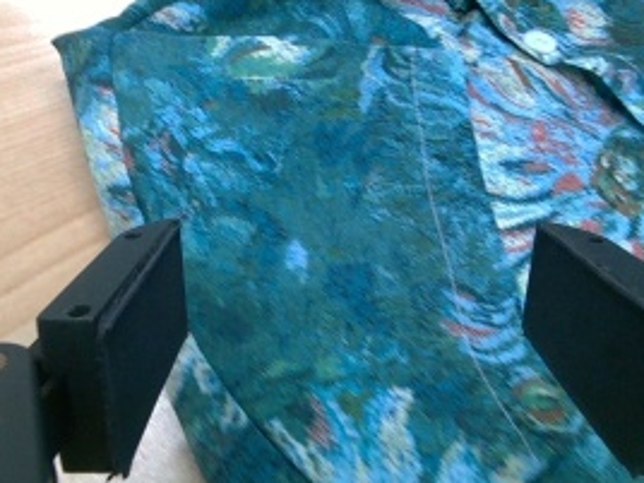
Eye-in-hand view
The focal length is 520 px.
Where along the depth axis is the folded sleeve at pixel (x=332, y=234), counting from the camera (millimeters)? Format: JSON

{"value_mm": 143}

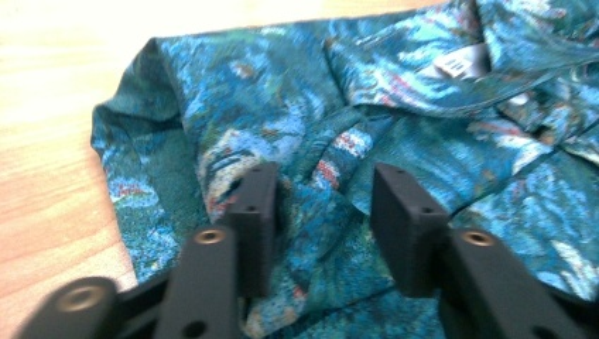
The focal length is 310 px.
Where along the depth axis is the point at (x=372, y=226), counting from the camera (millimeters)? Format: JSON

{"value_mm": 95}

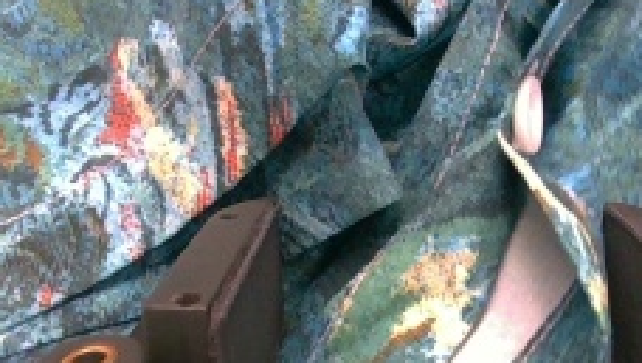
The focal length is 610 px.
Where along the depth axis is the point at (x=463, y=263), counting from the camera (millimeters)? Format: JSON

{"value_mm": 86}

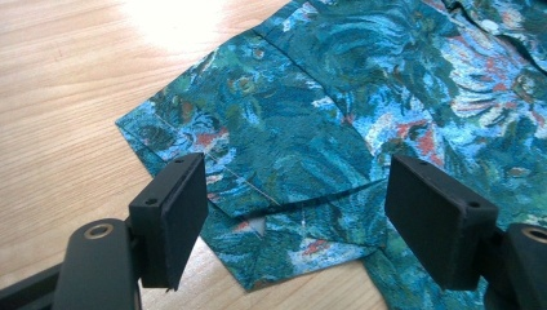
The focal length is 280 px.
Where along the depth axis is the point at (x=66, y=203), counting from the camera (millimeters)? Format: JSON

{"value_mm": 143}

